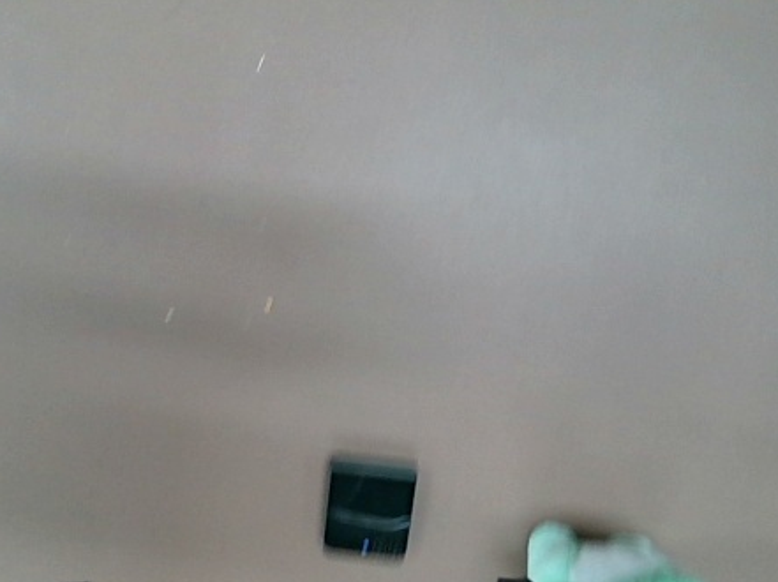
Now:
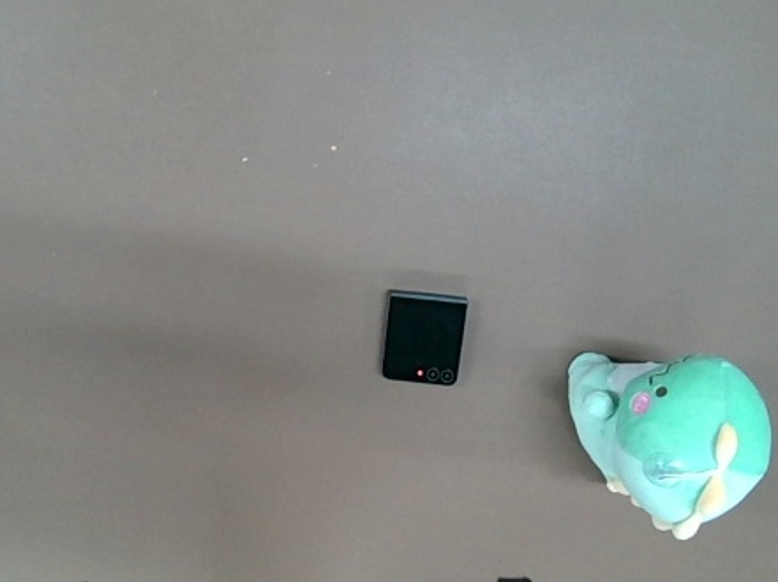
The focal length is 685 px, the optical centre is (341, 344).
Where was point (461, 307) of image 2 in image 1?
[409, 483]
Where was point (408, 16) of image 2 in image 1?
[350, 163]
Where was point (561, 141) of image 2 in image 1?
[520, 301]
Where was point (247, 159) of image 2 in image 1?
[171, 312]
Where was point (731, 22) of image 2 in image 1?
[704, 179]
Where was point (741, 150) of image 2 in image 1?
[715, 314]
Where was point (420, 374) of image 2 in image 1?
[365, 544]
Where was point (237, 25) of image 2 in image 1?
[158, 167]
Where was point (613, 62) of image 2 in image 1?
[576, 218]
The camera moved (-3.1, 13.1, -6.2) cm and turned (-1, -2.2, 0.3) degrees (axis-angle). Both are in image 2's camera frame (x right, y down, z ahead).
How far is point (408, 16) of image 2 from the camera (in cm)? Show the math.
In image 1: (350, 163)
Lens distortion: small
Corrected for the turn = (350, 163) rotated by (1, 2.2, -0.3) degrees = (375, 150)
Parallax in y = 150 - 16 = 134 px
Pixels from centre = 150 - 344 = -194 px
Depth = (focal length · move down - pixels from centre · move ahead) / parallax = (685 · 13.1 - (-194) · (-6.2)) / 134 = (8973.5 - 1202.8) / 134 = 7770.7 / 134 = 58.0 cm
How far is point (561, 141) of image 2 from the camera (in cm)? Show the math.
In image 1: (520, 301)
Lens distortion: small
Corrected for the turn = (520, 301) rotated by (1, 2.2, -0.3) degrees = (548, 287)
Parallax in y = 287 - 141 = 146 px
Pixels from centre = 287 - 344 = -57 px
Depth = (focal length · move down - pixels from centre · move ahead) / parallax = (685 · 13.1 - (-57) · (-6.2)) / 146 = (8973.5 - 353.4) / 146 = 8620.1 / 146 = 59.0 cm
